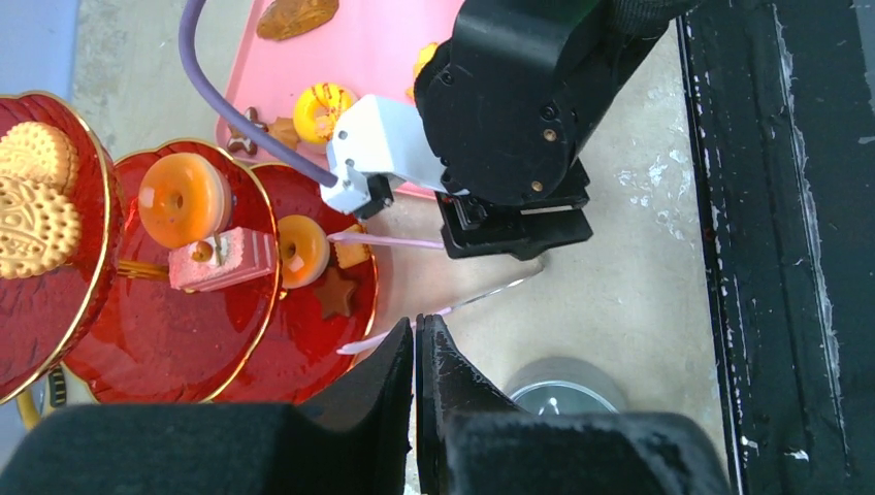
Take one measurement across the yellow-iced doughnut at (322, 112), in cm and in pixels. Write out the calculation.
True size ~ 6.2 cm
Opposite edges: (300, 138), (336, 85)
Size in pixels = sqrt((336 - 300)**2 + (138 - 85)**2) = 64 px
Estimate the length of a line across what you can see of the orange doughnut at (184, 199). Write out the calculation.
True size ~ 6.8 cm
Opposite edges: (140, 217), (225, 179)
Size in pixels = sqrt((225 - 140)**2 + (217 - 179)**2) = 93 px
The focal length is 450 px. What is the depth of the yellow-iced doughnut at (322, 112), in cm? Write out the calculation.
Depth = focal length * true size / size in pixels = 450 * 6.2 / 64 = 43.6 cm
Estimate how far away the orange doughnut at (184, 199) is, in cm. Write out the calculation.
Depth = focal length * true size / size in pixels = 450 * 6.8 / 93 = 32.9 cm
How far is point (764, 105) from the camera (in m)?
0.342
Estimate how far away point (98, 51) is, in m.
0.562
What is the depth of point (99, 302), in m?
0.199
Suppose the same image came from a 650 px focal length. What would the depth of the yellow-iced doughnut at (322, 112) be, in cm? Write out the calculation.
Depth = focal length * true size / size in pixels = 650 * 6.2 / 64 = 63.0 cm
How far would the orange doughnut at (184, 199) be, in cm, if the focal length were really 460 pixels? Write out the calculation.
Depth = focal length * true size / size in pixels = 460 * 6.8 / 93 = 33.6 cm
